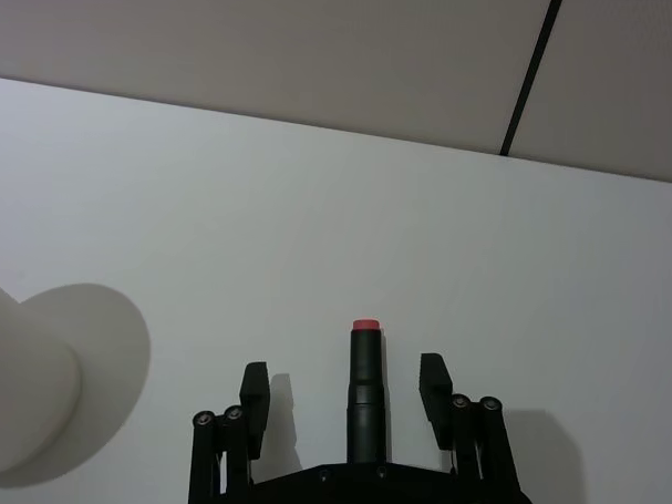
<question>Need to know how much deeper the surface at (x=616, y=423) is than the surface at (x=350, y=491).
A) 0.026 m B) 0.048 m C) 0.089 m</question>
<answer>C</answer>
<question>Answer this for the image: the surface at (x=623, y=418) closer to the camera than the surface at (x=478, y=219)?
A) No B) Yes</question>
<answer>B</answer>
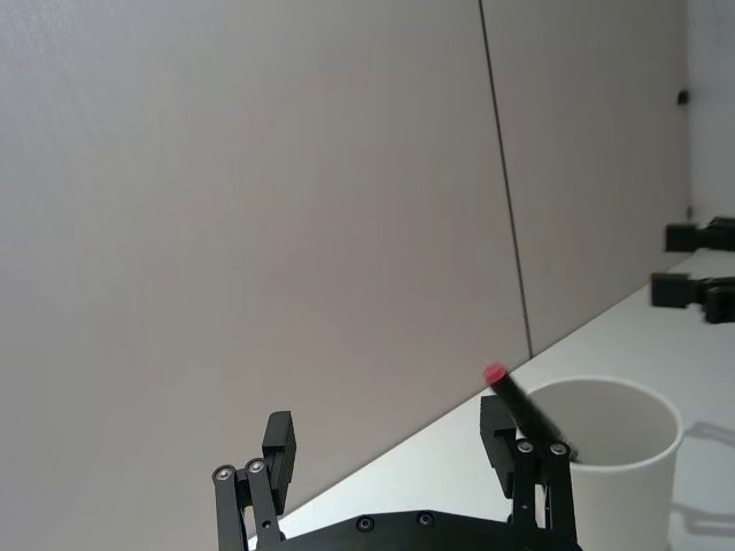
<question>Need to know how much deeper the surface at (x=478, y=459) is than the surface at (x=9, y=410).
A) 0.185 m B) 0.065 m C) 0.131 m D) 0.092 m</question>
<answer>C</answer>
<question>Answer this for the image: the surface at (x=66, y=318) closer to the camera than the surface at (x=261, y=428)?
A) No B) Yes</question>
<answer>B</answer>
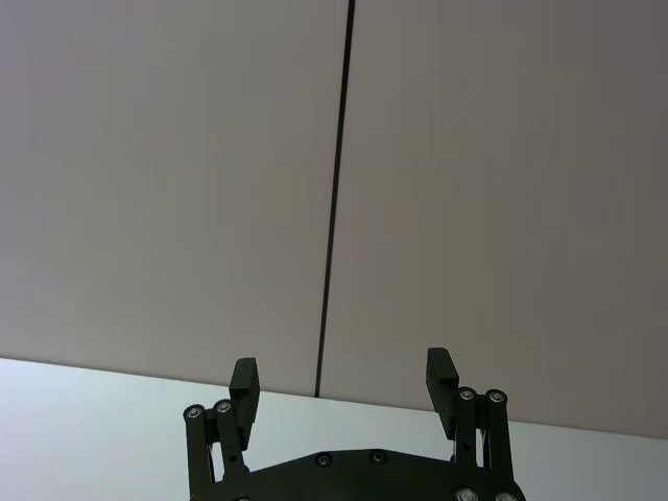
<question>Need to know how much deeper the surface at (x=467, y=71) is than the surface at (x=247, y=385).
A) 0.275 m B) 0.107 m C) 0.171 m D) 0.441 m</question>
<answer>B</answer>
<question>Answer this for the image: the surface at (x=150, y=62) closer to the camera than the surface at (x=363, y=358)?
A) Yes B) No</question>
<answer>A</answer>
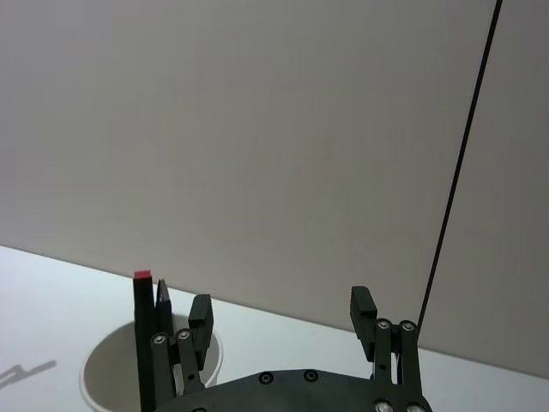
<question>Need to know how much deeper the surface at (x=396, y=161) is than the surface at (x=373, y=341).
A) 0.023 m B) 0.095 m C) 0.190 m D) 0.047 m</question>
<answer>C</answer>
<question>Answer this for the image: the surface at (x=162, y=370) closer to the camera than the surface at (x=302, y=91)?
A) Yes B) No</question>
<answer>A</answer>
